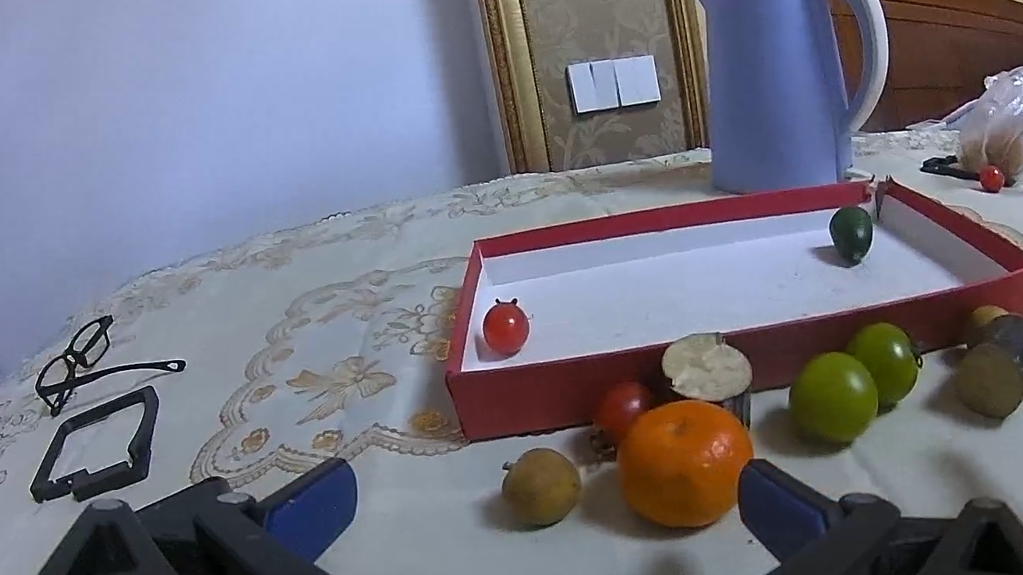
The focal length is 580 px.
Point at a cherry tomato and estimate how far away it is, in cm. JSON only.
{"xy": [505, 326], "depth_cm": 30.4}
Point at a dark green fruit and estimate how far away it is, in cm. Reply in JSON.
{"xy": [851, 233], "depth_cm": 33.7}
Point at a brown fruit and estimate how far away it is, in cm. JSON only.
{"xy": [540, 486], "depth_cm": 18.8}
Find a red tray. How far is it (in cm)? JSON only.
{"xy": [565, 392], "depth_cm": 23.7}
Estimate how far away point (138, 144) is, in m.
0.839
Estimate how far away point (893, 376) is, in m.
0.204
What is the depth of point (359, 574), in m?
0.182
